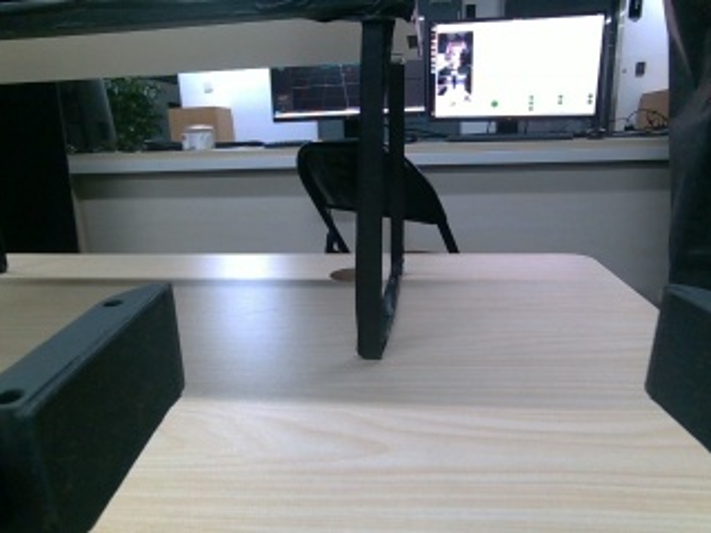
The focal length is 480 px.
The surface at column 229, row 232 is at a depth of six feet.
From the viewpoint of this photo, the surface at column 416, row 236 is five feet away.
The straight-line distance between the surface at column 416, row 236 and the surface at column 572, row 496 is five feet.
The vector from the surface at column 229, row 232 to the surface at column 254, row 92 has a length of nine feet.
